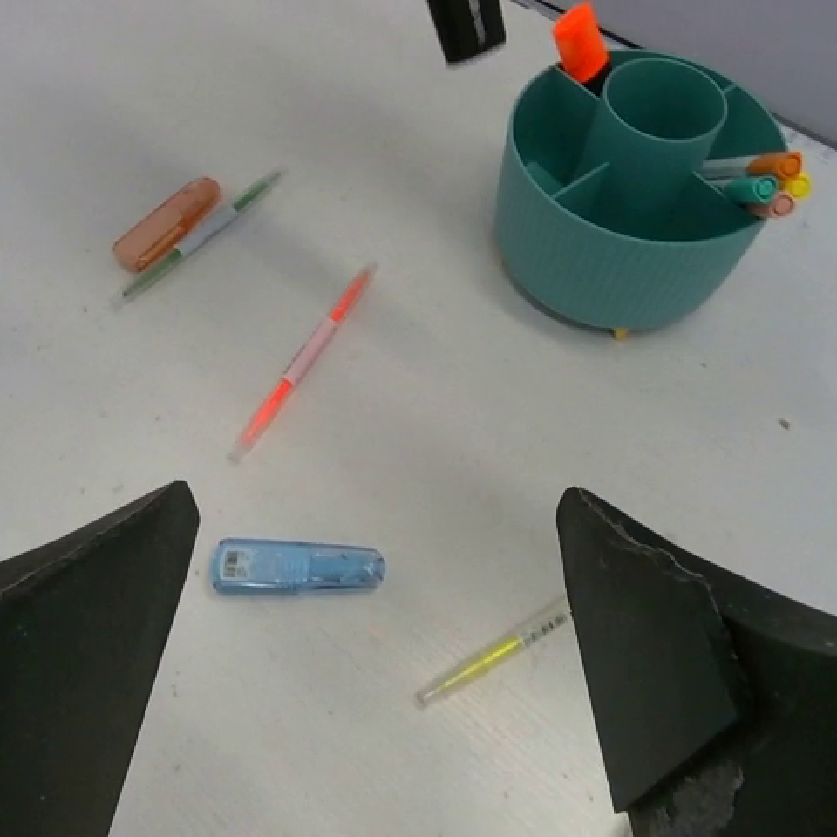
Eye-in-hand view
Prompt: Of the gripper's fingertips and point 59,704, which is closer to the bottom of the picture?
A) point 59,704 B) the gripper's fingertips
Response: A

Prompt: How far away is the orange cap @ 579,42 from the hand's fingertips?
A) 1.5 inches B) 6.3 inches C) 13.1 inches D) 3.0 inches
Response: C

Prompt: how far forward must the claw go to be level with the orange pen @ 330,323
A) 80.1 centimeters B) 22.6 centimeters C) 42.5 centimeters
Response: B

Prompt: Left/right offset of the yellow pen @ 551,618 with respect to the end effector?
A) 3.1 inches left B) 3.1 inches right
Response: B

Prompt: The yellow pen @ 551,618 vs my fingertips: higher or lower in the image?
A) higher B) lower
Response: B

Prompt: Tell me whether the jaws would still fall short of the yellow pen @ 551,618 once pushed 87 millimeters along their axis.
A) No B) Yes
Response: A

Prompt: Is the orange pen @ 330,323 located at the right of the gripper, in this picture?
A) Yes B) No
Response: B

